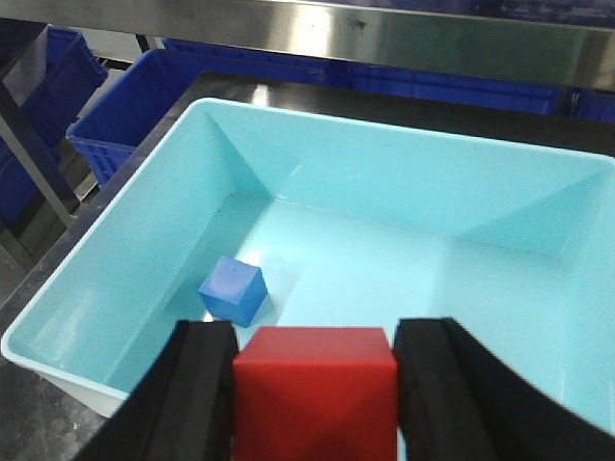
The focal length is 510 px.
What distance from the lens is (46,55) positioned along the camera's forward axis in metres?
1.407

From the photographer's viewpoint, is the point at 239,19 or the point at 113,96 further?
the point at 113,96

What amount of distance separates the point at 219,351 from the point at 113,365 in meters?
0.297

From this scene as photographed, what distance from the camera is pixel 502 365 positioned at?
0.090 meters

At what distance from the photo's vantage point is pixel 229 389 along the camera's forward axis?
0.099 m

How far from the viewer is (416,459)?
0.279ft

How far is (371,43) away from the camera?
0.487 meters

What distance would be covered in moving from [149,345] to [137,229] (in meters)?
0.084

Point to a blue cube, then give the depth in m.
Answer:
(233, 291), 0.367 m

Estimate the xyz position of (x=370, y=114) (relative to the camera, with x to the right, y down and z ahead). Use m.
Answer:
(0.066, -0.122, 0.536)

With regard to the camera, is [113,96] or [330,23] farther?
[113,96]

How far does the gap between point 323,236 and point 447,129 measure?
185 millimetres

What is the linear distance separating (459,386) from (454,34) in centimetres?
42.7

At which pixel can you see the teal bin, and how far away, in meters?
(115, 295), 0.357 meters

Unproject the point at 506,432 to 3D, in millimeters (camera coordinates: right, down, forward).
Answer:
(27, 27, 71)

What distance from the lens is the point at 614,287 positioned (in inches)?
11.35

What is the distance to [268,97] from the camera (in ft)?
1.834

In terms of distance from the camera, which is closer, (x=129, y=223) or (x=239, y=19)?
(x=129, y=223)

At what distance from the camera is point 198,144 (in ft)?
1.348

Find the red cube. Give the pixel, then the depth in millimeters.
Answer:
[315,409], 104 millimeters
